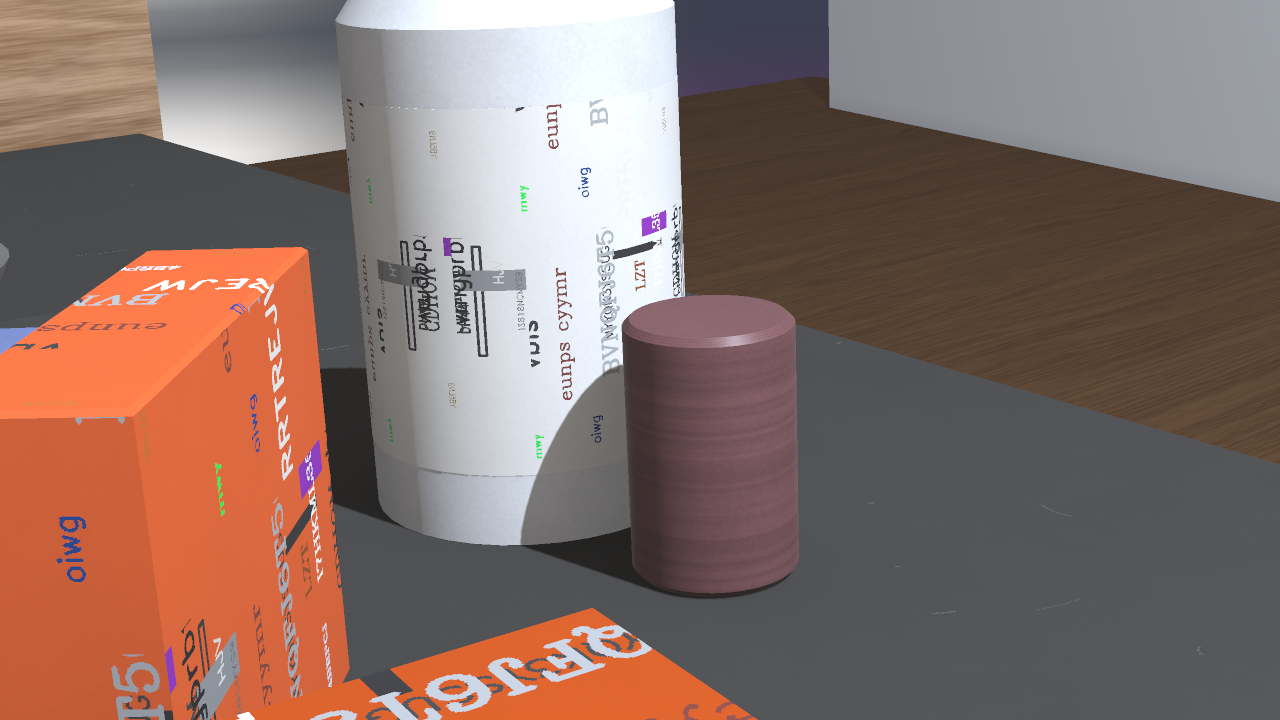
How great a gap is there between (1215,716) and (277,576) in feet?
0.484

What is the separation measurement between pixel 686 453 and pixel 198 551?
0.113 m

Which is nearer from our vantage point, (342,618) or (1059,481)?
(342,618)

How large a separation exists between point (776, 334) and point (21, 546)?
0.147 metres

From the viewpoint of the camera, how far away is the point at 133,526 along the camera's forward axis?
20.5 centimetres

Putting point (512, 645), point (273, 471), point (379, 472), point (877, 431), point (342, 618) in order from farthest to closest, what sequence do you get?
point (877, 431)
point (379, 472)
point (342, 618)
point (273, 471)
point (512, 645)

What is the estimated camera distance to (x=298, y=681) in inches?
10.56

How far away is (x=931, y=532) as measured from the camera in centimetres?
34.9

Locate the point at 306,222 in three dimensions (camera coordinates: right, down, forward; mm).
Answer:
(-126, -52, 655)

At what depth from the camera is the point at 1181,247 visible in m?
3.764

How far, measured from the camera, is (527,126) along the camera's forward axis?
0.327m

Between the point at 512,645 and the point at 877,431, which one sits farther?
the point at 877,431

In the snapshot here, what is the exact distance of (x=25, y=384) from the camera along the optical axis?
0.212m

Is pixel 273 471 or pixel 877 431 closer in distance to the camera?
pixel 273 471

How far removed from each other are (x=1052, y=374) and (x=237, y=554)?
9.258 feet

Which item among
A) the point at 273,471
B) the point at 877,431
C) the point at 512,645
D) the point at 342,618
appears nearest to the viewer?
the point at 512,645

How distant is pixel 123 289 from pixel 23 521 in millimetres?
58

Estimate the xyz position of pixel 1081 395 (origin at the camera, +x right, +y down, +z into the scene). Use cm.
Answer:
(72.2, 5.8, 284.6)

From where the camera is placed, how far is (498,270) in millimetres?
334

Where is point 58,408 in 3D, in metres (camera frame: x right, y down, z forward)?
(-0.068, 0.006, 0.203)

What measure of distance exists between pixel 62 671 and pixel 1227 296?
339.4 centimetres

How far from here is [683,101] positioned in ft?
19.768

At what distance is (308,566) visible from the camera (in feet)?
0.903
